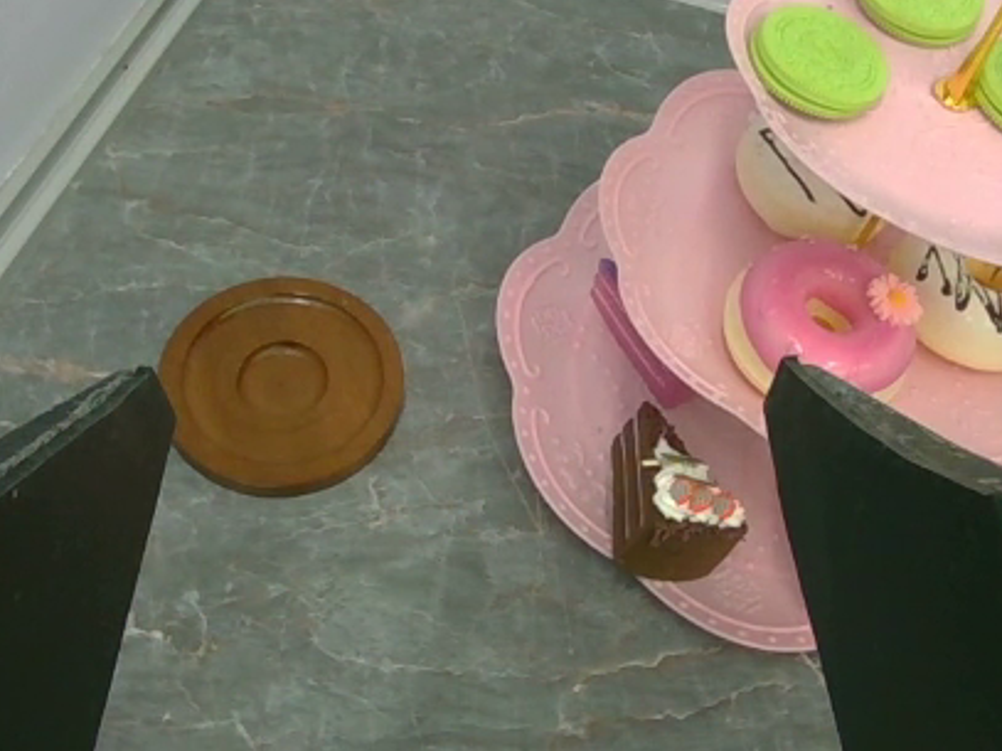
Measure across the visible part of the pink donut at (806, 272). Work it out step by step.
Real span: about 6.0 cm
Edge pixels: (737, 300), (908, 325)
Span in pixels = sqrt((908 - 737)^2 + (325 - 300)^2) = 173 px
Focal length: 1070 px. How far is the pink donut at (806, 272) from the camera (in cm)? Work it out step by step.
Depth = focal length * real span / span in pixels = 1070 * 6.0 / 173 = 37.1 cm
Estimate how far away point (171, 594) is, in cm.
42.4
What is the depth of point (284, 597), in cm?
42.8
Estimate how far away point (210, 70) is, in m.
0.61
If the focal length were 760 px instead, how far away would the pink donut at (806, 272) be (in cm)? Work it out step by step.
Depth = focal length * real span / span in pixels = 760 * 6.0 / 173 = 26.4 cm
